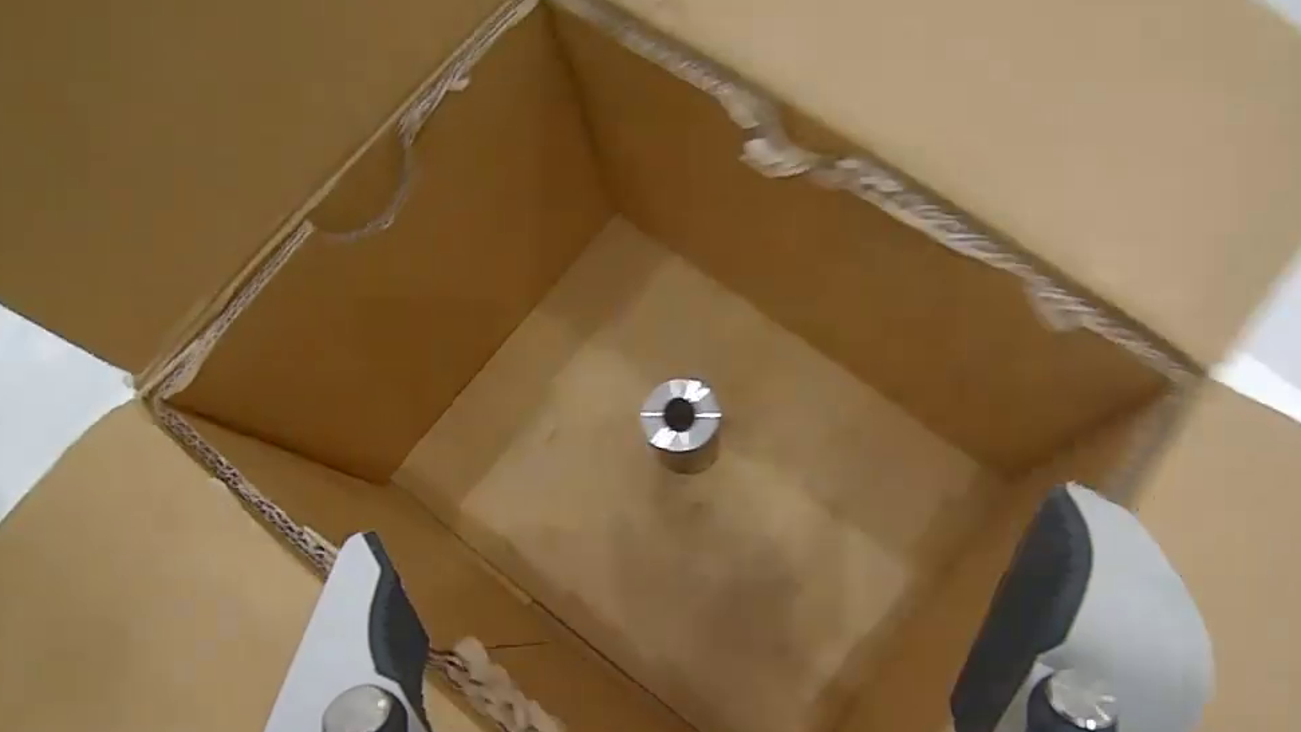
Q: Let's figure out how wide the metal cylinder at column 678, row 416 is. Measure in centimeters. A rough figure will do. Just the number.
A: 4
Q: which of the metal cylinder at column 678, row 416 and the box at column 839, row 121 does the camera see from farther away
A: metal cylinder
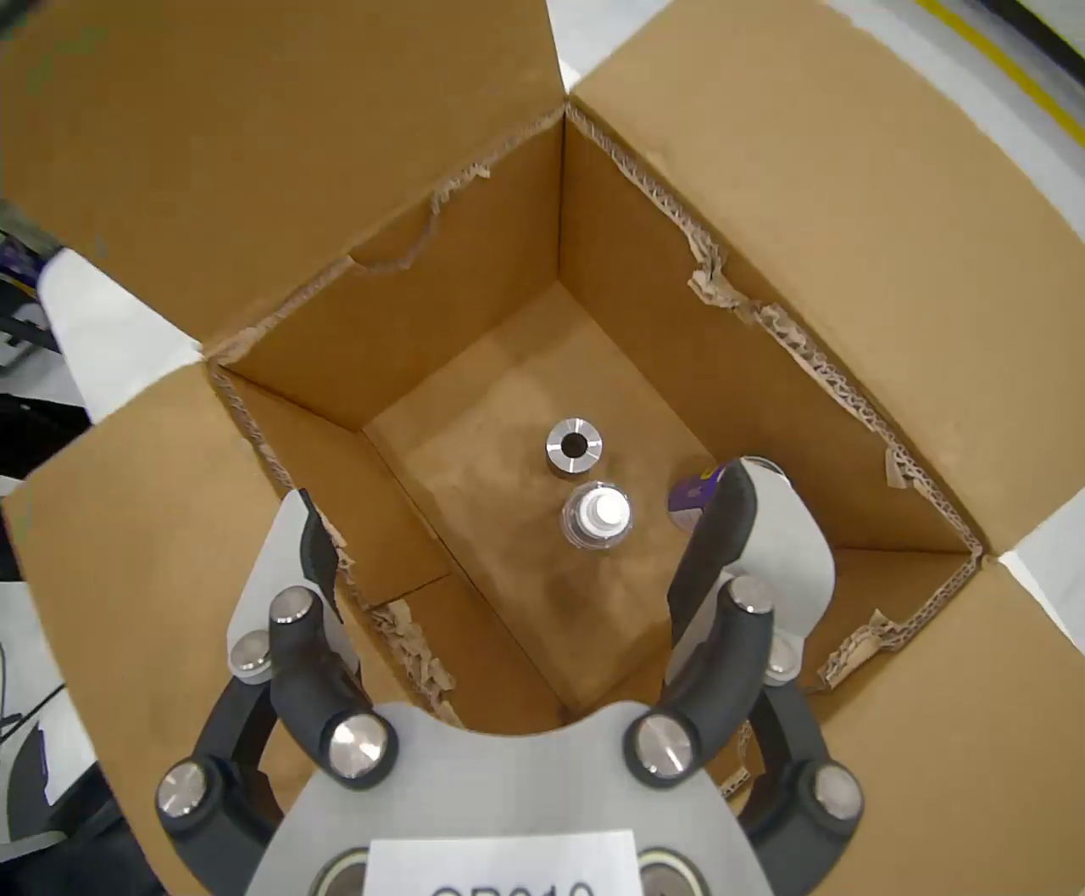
Q: Let's figure out how wide the white cap at column 604, row 512 is. Measure in centimeters. A rough figure will do. Just the number.
A: 3
